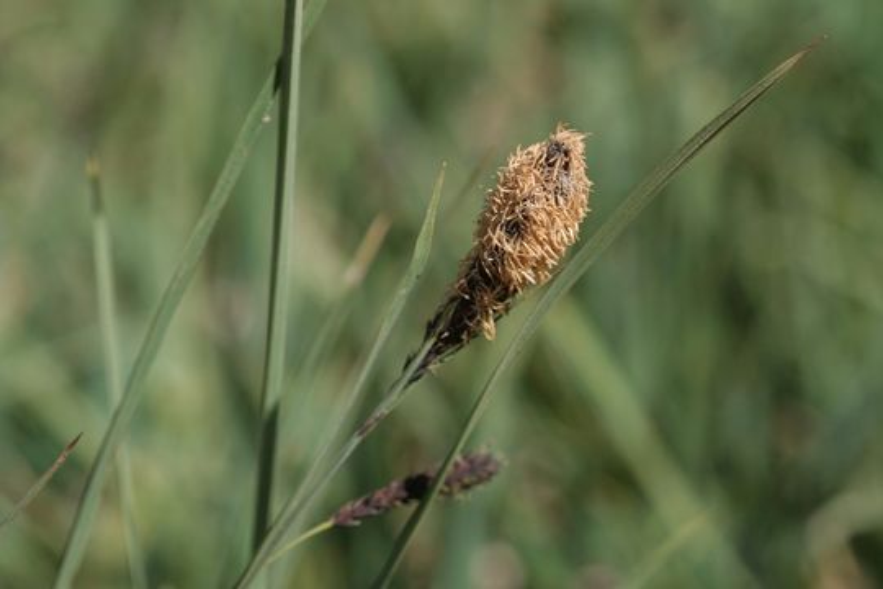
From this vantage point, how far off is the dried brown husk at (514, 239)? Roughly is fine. 17 centimeters
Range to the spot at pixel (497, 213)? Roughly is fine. 17 centimeters
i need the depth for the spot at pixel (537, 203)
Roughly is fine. 17 centimeters
